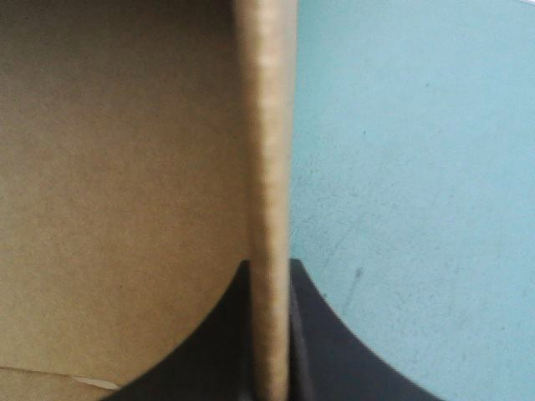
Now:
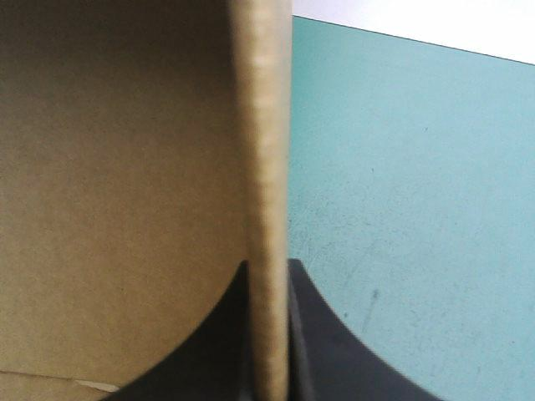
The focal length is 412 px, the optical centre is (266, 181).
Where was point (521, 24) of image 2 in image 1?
out of view
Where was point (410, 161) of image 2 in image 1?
[407, 124]
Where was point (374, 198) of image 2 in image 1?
[363, 166]
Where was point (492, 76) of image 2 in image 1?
[506, 25]
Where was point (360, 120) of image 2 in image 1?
[353, 73]
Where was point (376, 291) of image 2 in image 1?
[360, 270]
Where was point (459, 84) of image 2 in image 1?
[468, 33]
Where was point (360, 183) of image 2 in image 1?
[349, 148]
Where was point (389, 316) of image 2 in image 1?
[372, 297]
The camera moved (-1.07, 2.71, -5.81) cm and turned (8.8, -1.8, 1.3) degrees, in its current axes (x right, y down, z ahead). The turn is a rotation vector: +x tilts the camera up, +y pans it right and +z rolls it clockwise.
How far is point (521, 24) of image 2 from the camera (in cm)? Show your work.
Same point in image 1: out of view, so can't triangulate
Depth by eye ~ 57.3 cm
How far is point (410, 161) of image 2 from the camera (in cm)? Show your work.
Same point in image 1: (407, 124)
Lens distortion: small
With the camera's turn undone = (407, 124) rotated by (-8.8, 1.8, -1.3) degrees = (420, 184)
Disparity in y = 184 - 161 = 23 px
Pixels from centre = 184 - 181 = 3 px
Depth = (focal length * move down - pixels from centre * move ahead) / disparity = (412 * 2.71 - 3 * (-5.81)) / 23 = (1116.52 - (-17.43)) / 23 = 1133.95 / 23 = 49.3 cm
